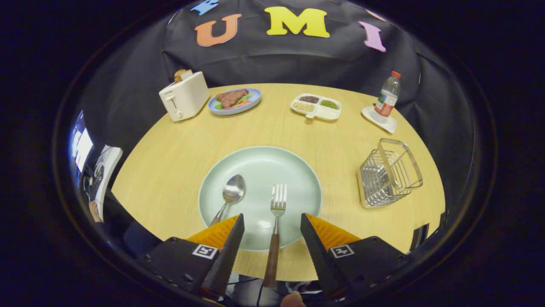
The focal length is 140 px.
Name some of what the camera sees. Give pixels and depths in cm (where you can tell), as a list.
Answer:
- red cap [396, 74]
- silver fork [276, 213]: 20.5 cm
- wooden handle [216, 220]
- pale green round plate [294, 170]: 25.4 cm
- round wooden table [179, 149]: 32.1 cm
- small white tray [379, 119]: 36.5 cm

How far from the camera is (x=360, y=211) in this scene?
197 mm

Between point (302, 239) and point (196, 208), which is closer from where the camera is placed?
point (302, 239)

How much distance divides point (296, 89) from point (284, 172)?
1.694ft

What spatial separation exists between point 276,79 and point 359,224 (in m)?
0.857

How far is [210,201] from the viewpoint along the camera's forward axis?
0.696 feet

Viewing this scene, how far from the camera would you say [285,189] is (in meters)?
0.235

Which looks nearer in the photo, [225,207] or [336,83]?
[225,207]

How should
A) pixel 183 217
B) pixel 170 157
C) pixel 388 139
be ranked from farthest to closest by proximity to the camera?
1. pixel 170 157
2. pixel 183 217
3. pixel 388 139

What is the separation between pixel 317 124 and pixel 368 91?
68.4cm

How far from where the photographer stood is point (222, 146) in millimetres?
320

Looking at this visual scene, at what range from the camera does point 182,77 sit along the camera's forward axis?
32.3 centimetres

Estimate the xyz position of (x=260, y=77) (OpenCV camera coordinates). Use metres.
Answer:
(-0.093, -0.550, 0.691)

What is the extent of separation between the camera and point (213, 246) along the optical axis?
0.238 feet

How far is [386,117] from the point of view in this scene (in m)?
0.344

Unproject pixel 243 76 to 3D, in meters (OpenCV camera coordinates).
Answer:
(-0.202, -0.567, 0.687)

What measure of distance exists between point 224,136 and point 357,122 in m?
0.411

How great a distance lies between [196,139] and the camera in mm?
347
